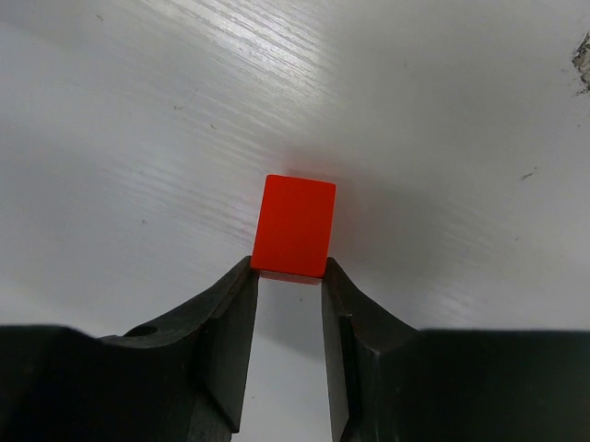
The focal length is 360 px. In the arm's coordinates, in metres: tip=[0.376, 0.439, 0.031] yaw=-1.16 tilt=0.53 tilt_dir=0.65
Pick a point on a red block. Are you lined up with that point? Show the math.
Red block: at (291, 243)
Where the gripper would land: (288, 264)
Error right in the image ≈ 0.004 m
Error up in the image ≈ 0.017 m
Image right, in the arm's axes = (cos(yaw), sin(yaw)) = (cos(-1.16), sin(-1.16)) = (0.399, -0.917)
Image up, in the arm's axes = (-sin(yaw), cos(yaw)) = (0.917, 0.399)
Move = error right × image right + error up × image up = 0.004 × (0.399, -0.917) + 0.017 × (0.917, 0.399) = (0.017, 0.003) m
Target = tip + move = (0.376, 0.439) + (0.017, 0.003) = (0.393, 0.442) m
Length of the move = √(0.017² + 0.003²) = 0.017 m
Lined up (within 0.02 m)? 0.017 < 0.02, so yes
